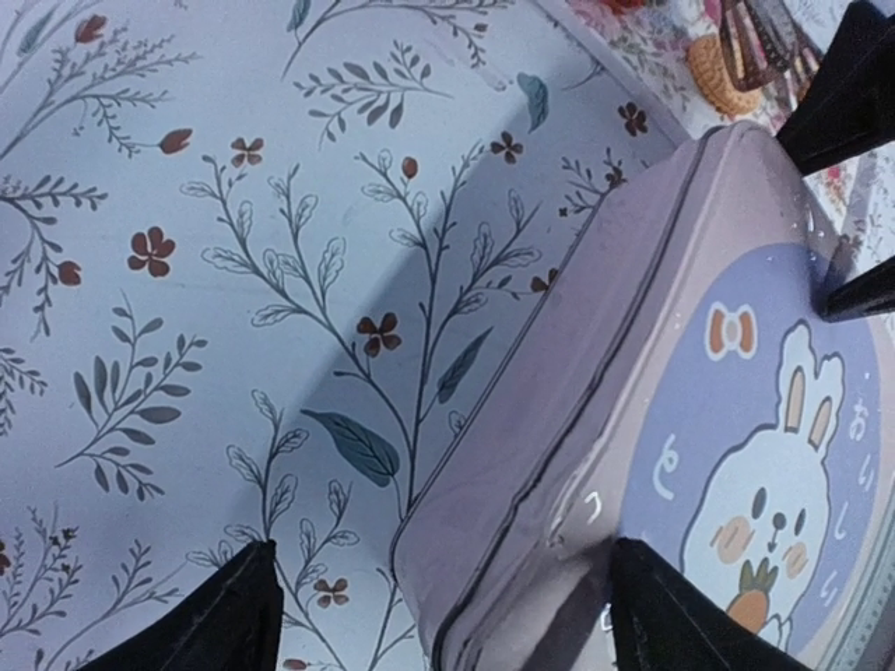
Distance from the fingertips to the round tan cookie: 25.0 cm.
